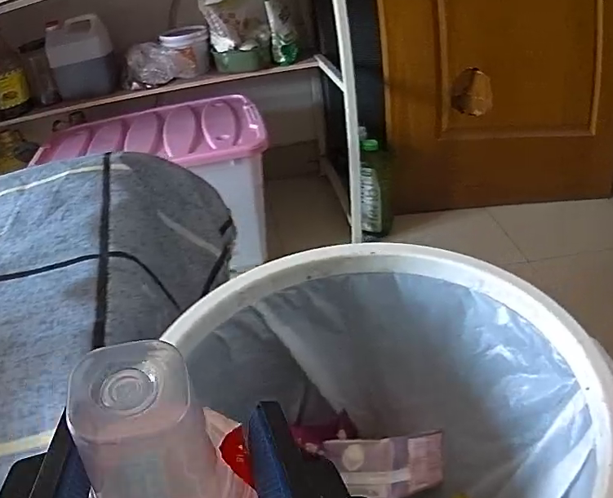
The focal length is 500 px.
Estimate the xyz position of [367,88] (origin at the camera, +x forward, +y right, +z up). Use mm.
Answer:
(1200, 166, 392)

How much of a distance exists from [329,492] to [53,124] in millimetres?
1388

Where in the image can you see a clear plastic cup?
[147, 437]

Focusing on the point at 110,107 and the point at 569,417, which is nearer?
the point at 569,417

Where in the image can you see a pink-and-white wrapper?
[388,462]

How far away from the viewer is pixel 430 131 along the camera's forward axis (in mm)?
1202

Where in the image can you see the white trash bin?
(604, 420)

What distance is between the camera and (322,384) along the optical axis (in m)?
0.33

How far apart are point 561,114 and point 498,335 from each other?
3.868 feet

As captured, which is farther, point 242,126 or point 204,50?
point 204,50

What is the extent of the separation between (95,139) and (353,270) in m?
0.95

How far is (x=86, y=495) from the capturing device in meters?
0.09

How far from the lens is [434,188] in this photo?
50.52 inches

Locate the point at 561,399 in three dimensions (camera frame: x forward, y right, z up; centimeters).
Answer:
(23.8, 14.2, -7.4)

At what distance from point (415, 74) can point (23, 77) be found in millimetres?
976

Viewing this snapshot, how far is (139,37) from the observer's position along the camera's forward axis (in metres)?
1.23

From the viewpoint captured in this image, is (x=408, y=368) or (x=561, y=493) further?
(x=408, y=368)

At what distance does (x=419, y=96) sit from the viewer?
1157mm

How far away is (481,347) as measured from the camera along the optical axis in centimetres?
29.2

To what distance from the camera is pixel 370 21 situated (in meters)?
1.11
